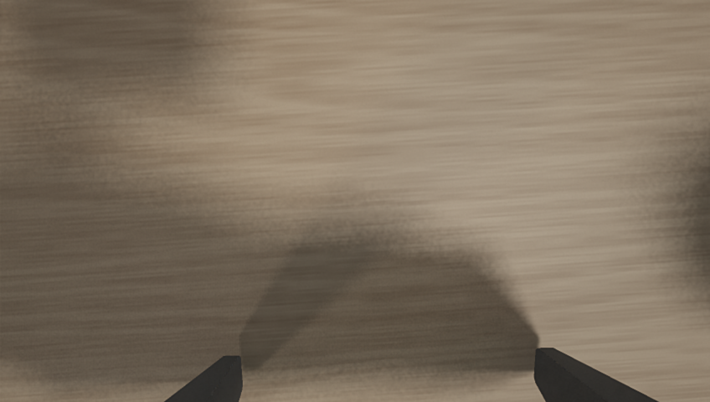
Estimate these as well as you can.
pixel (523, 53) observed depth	10.4 centimeters.
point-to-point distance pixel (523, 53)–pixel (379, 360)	9.0 centimeters.
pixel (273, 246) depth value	11.1 centimeters.
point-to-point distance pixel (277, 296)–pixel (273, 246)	1.4 centimeters.
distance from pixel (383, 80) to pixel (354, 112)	1.1 centimeters.
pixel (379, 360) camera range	11.8 centimeters.
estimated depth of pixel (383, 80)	10.4 centimeters.
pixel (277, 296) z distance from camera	11.3 centimeters.
